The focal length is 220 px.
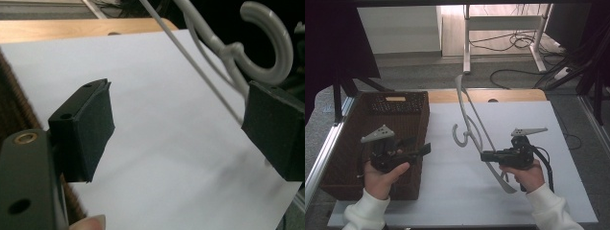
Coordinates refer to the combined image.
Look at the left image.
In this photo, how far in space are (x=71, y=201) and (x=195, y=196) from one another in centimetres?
21.3

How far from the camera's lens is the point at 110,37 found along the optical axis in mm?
508

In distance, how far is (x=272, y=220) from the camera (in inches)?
13.02

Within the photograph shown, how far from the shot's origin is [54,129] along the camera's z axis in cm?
7.7

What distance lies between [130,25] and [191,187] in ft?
1.571

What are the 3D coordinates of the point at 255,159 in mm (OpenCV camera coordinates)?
(201, 86, 406)

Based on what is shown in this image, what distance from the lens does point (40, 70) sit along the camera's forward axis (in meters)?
0.367

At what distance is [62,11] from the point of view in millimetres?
1654

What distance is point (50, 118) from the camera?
0.078 m

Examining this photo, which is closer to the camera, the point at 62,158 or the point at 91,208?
the point at 62,158

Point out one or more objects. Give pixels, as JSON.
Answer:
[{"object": "hook", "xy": [274, 41]}]

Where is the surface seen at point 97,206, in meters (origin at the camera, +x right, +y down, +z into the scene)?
(-0.066, 0.109, 0.260)

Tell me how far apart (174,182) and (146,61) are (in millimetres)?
288

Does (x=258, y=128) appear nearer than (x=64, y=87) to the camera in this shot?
Yes

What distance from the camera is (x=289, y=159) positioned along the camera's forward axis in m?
0.079

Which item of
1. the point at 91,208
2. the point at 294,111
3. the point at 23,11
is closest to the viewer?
the point at 294,111

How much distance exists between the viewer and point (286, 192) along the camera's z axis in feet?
1.243

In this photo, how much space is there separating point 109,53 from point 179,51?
0.203 metres
